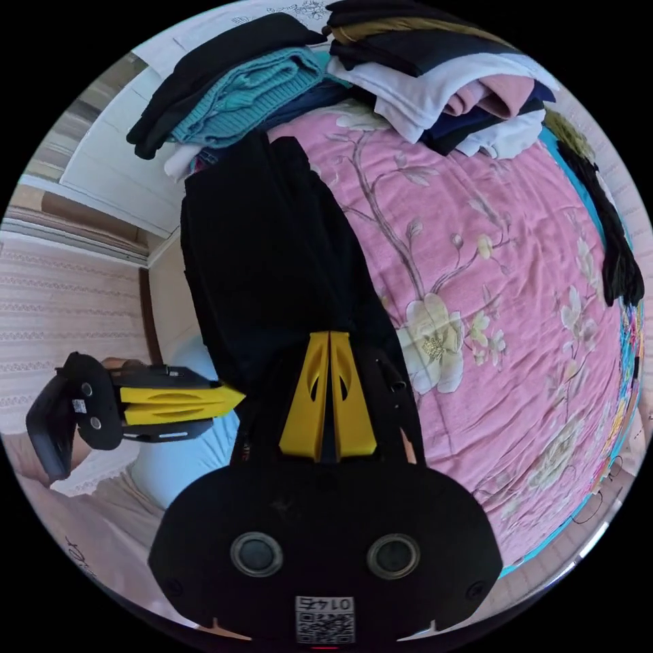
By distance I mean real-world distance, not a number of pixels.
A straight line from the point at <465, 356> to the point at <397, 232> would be 5.5 inches long.
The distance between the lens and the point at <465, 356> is 6.2 inches.
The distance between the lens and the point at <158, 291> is 35.3 inches.
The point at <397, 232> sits 6.5 inches from the camera.
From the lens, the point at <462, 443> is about 6.4 inches away.
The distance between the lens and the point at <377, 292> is 6.8 inches.
